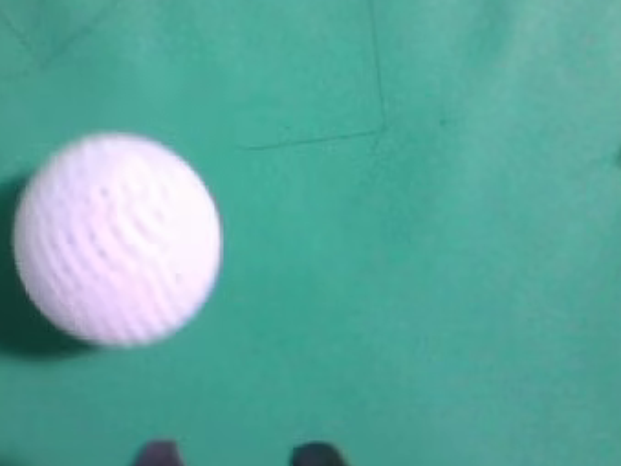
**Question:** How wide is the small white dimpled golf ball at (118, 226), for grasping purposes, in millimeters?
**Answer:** 37 mm

